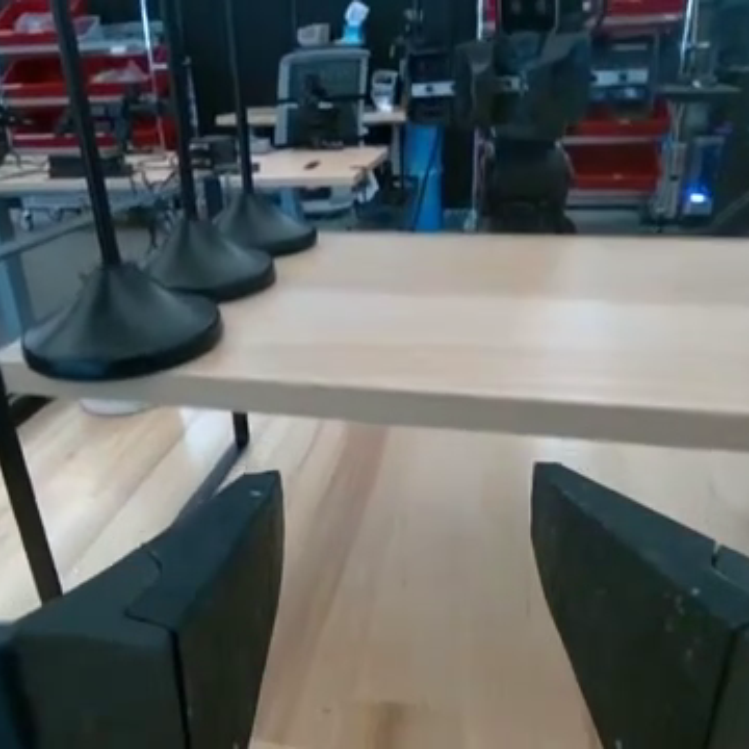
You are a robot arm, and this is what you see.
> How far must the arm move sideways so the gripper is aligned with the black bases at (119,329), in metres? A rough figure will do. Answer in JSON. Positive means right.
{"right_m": -0.09}
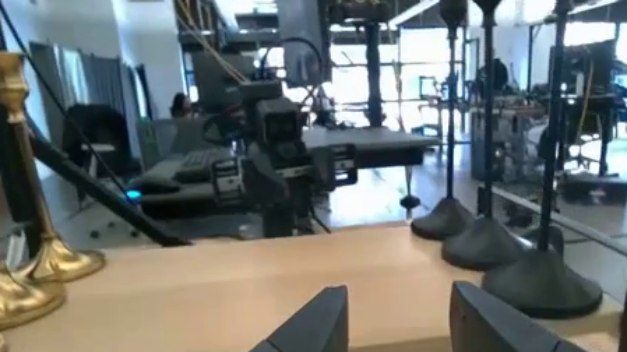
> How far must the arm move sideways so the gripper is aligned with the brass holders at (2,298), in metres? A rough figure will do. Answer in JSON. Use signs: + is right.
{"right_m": -0.22}
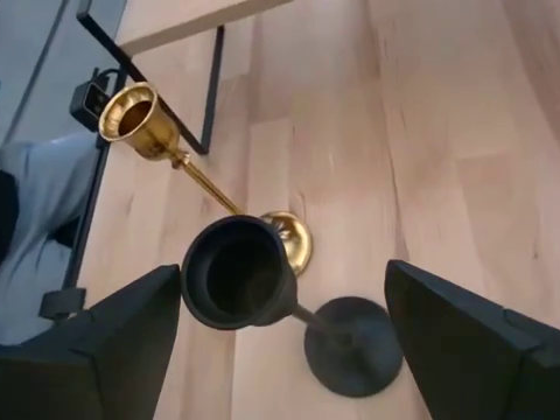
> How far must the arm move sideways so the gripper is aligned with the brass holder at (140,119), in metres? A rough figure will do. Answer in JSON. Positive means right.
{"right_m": -0.06}
